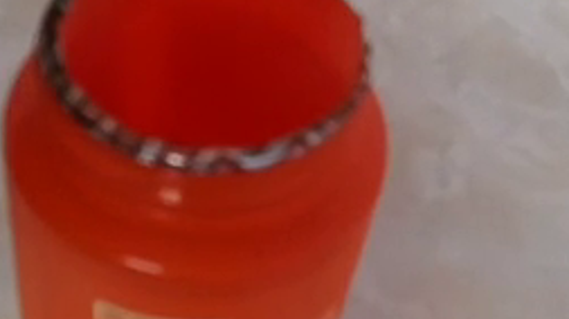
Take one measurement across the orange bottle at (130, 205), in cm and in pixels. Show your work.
Actual size ≈ 4.9 cm
Edge pixels: (7, 166), (352, 277)
Size in the image = √((352 - 7)² + (277 - 166)²) = 362 px
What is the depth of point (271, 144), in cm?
13.3
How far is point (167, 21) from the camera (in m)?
0.149
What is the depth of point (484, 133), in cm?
27.3
